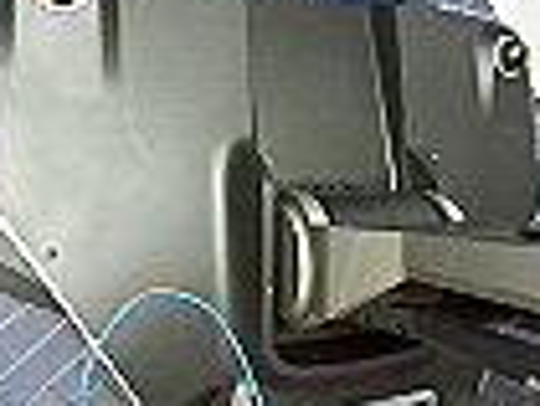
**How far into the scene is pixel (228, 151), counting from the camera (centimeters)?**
I'd say 43.9 centimeters.

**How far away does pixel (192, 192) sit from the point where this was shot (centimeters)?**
The camera is 42.3 centimeters from pixel (192, 192).

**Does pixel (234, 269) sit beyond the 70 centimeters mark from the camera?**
No

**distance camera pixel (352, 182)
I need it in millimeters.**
Close to 522 millimeters.

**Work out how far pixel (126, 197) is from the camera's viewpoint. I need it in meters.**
Roughly 0.402 meters from the viewpoint.

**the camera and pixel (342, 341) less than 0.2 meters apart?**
No

